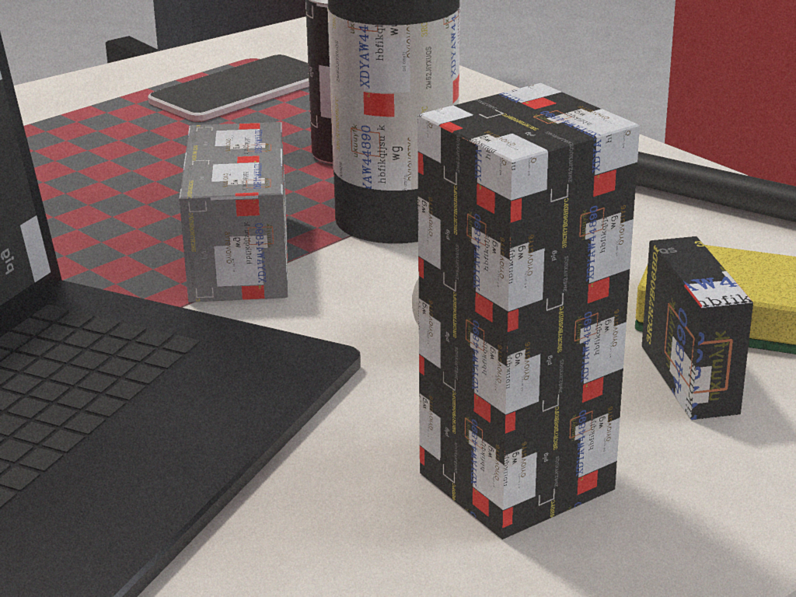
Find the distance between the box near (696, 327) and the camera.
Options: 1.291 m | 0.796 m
0.796 m
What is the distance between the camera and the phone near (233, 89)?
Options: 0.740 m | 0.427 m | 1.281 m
1.281 m
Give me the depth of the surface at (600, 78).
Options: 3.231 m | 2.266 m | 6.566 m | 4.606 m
3.231 m
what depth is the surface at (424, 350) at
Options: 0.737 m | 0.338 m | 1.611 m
0.737 m
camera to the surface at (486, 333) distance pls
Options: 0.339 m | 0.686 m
0.686 m
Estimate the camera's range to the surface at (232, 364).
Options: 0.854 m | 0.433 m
0.854 m
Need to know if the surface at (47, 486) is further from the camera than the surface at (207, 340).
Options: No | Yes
No
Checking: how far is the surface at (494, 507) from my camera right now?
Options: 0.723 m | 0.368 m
0.723 m
